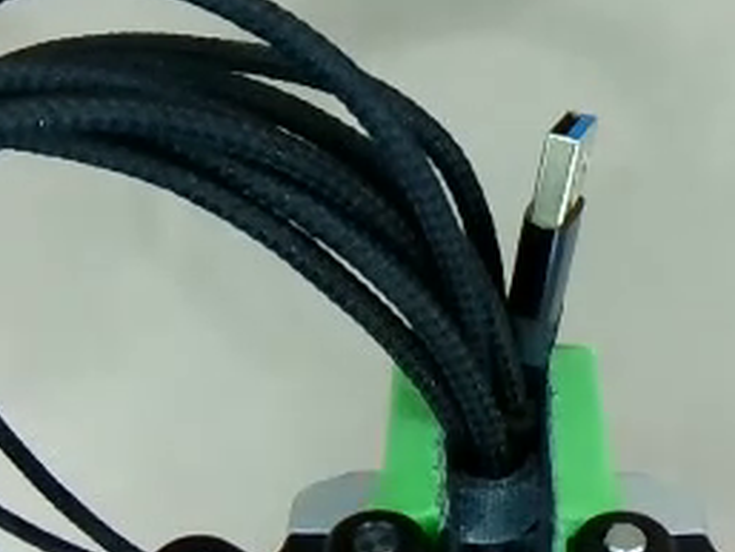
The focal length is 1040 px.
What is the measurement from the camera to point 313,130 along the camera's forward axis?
12.8cm

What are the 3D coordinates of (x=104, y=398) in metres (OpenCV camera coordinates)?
(-0.080, 0.038, 0.306)

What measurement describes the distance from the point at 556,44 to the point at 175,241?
0.115 m

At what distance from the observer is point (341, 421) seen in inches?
12.11

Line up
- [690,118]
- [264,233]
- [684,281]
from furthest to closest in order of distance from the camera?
[684,281] > [690,118] > [264,233]

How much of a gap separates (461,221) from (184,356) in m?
0.186

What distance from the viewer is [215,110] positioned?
0.122 m

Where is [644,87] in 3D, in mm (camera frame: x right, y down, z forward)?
(71, -48, 257)

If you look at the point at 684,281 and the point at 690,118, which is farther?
the point at 684,281

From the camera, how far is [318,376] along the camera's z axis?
0.984ft

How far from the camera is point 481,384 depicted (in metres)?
0.130

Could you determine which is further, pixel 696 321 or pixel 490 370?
pixel 696 321

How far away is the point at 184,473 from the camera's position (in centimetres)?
31.9

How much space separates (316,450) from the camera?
31.3cm

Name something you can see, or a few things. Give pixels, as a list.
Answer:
- braided black cable coil (81, 238)

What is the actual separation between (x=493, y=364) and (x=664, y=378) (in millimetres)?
182

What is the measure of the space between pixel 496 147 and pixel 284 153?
0.149 m

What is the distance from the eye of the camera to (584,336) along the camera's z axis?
292 mm
